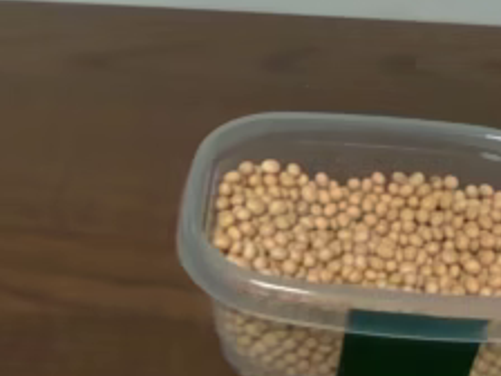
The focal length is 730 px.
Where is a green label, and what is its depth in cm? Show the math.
Pixel: (403, 370)
Edges: (344, 350), (469, 375)
Size in pixels = √((469 - 344)² + (375 - 350)²) = 127 px
Real size ≈ 4.6 cm
Distance = focal length · real size / size in pixels = 730 · 4.6 / 127 = 26.4 cm
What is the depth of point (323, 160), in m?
0.333
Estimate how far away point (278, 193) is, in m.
0.316
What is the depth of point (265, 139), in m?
0.327
